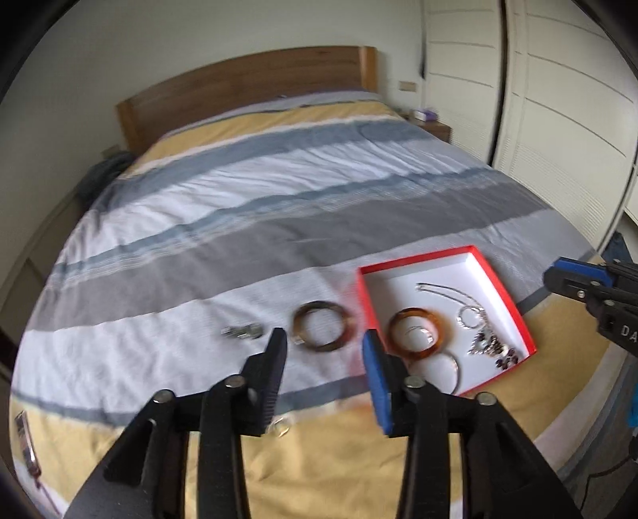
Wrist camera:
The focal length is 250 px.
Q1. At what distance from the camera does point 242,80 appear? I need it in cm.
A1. Somewhere near 118cm.

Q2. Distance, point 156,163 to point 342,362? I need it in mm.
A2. Roughly 1296mm in a straight line.

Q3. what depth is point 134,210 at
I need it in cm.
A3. About 65cm.

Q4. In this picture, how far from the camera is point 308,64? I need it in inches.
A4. Roughly 48in.

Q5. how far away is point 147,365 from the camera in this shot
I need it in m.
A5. Approximately 0.28m.

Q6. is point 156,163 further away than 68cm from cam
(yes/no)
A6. yes

